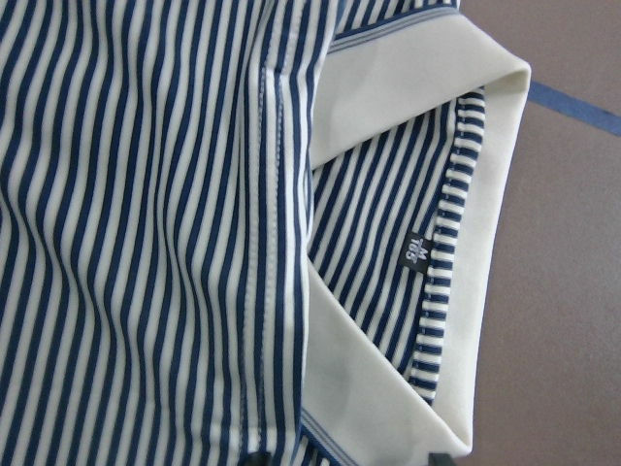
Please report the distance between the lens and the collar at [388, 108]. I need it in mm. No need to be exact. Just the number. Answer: 179
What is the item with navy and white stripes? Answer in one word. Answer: Shirt
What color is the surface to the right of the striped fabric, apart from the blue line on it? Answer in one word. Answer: Brown
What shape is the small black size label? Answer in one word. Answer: Rectangle
